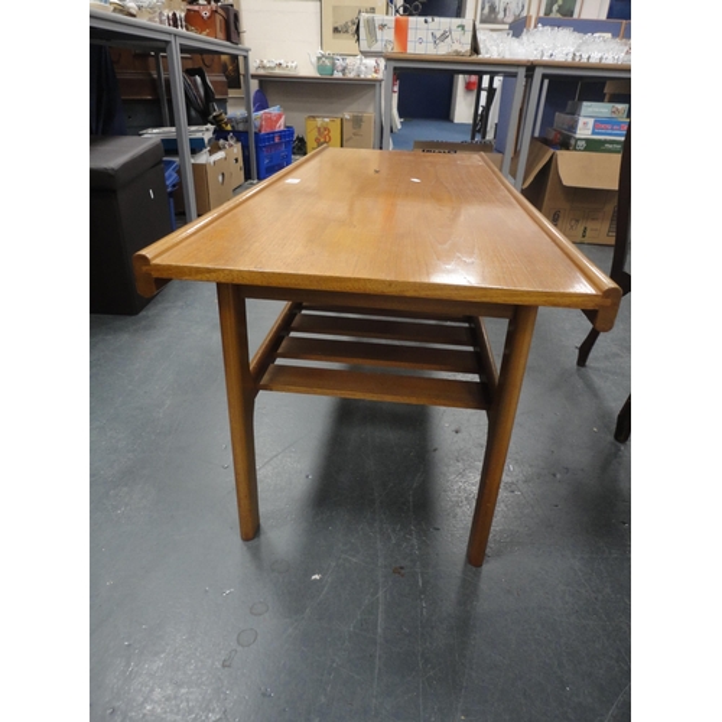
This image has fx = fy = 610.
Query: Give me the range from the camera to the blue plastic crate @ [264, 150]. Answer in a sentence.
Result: The distance between the lens and the blue plastic crate @ [264, 150] is 2578 mm.
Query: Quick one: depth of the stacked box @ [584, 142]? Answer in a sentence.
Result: From where the picture was taken, the stacked box @ [584, 142] is about 1879 mm away.
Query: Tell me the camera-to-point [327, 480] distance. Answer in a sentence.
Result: Seen from the camera, point [327, 480] lies at a depth of 1008 mm.
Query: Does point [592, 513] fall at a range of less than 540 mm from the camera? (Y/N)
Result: N.
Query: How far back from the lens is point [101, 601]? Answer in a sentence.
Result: Looking through the camera, point [101, 601] is about 836 mm away.
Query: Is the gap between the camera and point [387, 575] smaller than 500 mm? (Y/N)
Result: N.
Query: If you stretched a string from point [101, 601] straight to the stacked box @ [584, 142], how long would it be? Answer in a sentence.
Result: As the crow flies, point [101, 601] to the stacked box @ [584, 142] is 1789 mm.
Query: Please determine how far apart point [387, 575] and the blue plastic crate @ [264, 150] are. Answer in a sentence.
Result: As the crow flies, point [387, 575] to the blue plastic crate @ [264, 150] is 2131 mm.
